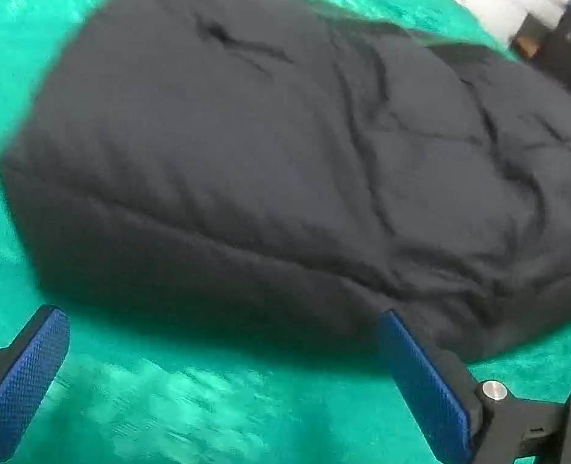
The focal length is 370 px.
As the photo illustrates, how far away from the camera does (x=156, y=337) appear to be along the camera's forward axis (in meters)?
0.183

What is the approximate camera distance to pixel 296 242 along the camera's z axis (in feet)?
0.508

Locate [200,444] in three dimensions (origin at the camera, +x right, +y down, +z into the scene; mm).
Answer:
(-38, 106, 161)

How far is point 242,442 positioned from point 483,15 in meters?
2.070

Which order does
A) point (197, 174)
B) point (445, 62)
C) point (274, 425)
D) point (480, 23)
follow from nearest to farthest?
point (197, 174) → point (274, 425) → point (445, 62) → point (480, 23)

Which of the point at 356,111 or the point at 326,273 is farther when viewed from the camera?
the point at 356,111

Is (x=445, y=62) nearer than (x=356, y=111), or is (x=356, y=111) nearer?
(x=356, y=111)

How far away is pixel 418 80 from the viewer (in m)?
0.245

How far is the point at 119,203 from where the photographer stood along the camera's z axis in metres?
0.131

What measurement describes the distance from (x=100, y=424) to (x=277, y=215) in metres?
0.130

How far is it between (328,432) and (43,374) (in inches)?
6.05

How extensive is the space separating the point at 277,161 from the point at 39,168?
3.87 inches

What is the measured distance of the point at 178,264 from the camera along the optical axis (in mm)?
147

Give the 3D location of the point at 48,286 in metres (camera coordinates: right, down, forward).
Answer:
(-0.123, 0.031, 0.168)

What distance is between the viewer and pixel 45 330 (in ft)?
0.292

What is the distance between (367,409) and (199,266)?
13.4 centimetres

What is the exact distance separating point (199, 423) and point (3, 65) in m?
0.327

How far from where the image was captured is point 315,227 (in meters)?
0.157

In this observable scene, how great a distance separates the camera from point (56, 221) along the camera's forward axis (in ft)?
0.421

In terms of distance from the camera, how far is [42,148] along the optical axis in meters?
0.118

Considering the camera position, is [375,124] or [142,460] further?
[375,124]

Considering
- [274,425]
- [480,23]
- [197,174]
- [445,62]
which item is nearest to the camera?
[197,174]

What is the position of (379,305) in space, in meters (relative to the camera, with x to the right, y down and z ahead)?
(0.046, 0.036, 0.177)
